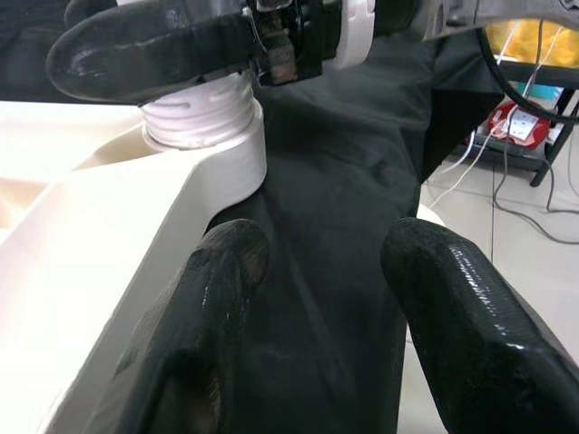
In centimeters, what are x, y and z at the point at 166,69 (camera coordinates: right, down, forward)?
(-3.8, -4.6, 11.5)

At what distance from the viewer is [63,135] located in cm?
16.7

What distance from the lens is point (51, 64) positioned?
0.114 metres

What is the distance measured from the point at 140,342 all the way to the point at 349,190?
0.123m

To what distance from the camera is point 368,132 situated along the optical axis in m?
0.198

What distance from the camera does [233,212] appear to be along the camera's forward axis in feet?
0.533

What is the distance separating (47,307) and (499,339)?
0.376ft

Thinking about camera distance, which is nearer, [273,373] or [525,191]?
[273,373]

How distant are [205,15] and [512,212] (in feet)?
3.831

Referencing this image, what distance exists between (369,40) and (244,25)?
2.07 inches

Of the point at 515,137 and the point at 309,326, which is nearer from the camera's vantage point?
the point at 309,326

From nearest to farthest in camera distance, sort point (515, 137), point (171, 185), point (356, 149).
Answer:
point (171, 185) → point (356, 149) → point (515, 137)

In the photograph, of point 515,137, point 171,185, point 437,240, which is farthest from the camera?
point 515,137

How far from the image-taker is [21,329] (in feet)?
0.336

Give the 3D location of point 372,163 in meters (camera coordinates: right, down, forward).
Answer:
(0.041, -0.026, 0.180)

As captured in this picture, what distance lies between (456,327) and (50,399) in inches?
3.47

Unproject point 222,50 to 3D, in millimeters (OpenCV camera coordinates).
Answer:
(-21, -54, 118)

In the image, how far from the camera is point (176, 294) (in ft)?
0.216

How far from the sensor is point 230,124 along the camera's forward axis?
0.143m

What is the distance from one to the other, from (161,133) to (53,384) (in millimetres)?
90

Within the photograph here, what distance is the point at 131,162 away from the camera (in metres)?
0.138

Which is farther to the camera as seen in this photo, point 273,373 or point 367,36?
point 367,36

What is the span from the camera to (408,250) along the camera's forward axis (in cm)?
8.6
